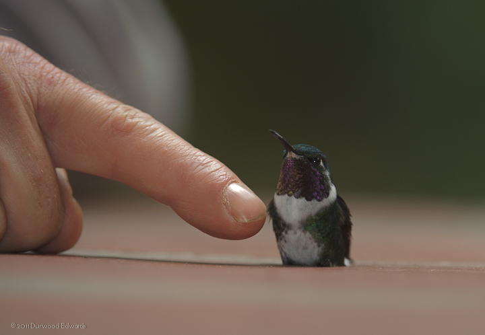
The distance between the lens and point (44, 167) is 141 millimetres.
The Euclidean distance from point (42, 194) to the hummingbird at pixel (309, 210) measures 76 millimetres.
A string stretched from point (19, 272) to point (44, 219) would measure 37 millimetres.
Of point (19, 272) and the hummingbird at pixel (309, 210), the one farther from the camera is the hummingbird at pixel (309, 210).
